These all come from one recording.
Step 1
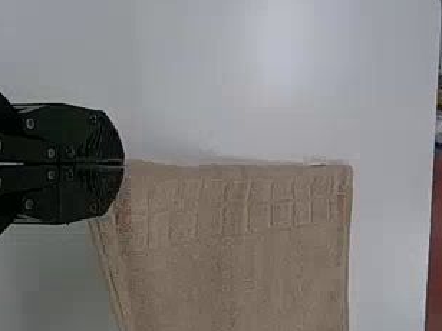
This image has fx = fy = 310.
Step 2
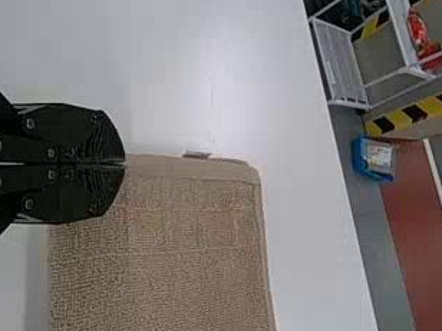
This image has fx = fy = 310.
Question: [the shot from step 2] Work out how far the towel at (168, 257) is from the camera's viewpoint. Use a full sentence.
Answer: The distance between the lens and the towel at (168, 257) is 0.235 metres.

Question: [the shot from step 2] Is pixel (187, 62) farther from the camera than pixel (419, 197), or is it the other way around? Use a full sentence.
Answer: Between pixel (187, 62) and pixel (419, 197), the object deeper in the scene is pixel (419, 197).

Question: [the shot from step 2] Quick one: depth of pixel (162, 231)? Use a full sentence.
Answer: From where the picture was taken, pixel (162, 231) is about 0.238 metres away.

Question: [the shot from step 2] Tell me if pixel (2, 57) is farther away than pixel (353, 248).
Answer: Nope.

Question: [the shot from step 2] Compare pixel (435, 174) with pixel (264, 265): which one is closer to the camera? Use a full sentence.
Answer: Weighing pixel (435, 174) against pixel (264, 265) for camera distance, the nearer is pixel (264, 265).

